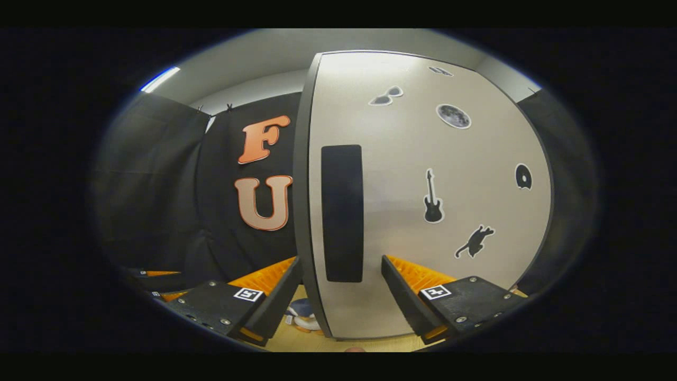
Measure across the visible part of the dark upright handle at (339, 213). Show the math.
Physical size: about 3.4 cm
Endpoints: (322, 213), (363, 213)
Size in pixels = 363 - 322 = 41 px
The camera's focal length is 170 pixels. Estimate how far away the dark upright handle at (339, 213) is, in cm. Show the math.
Distance from the camera = focal length * physical size / size in pixels = 170 * 3.4 / 41 = 14.1 cm
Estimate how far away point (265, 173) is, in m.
0.398
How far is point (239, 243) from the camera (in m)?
0.363
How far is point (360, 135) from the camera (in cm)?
13.9
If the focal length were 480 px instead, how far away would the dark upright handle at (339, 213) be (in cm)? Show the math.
Distance from the camera = focal length * physical size / size in pixels = 480 * 3.4 / 41 = 39.8 cm
